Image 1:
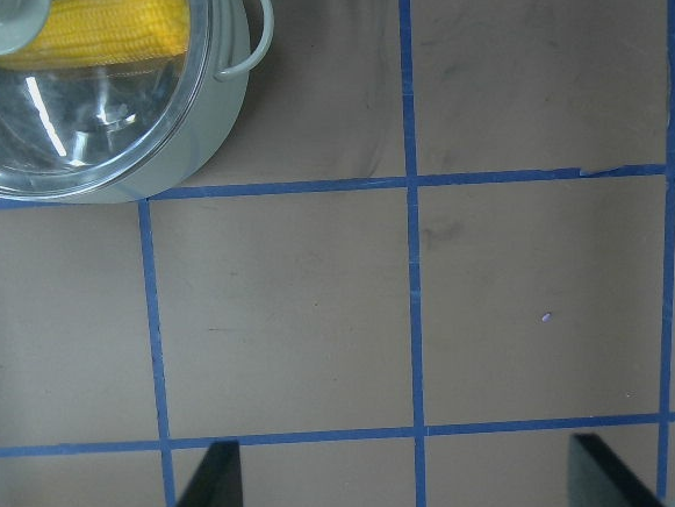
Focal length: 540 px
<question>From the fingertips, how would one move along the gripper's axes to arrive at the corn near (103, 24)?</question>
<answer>Left: 7.8 inches, up: 7.8 inches, forward: 9.6 inches</answer>
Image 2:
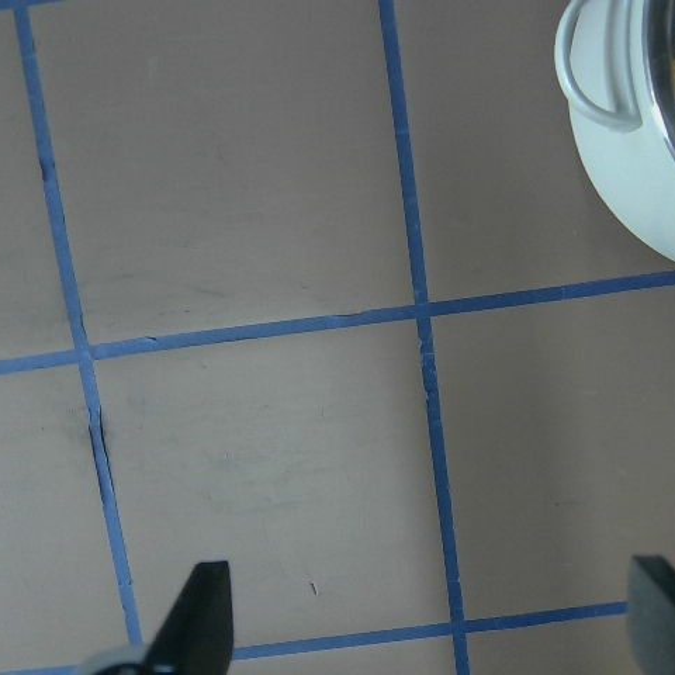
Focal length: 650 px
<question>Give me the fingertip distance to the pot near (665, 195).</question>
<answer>About 10.3 inches</answer>
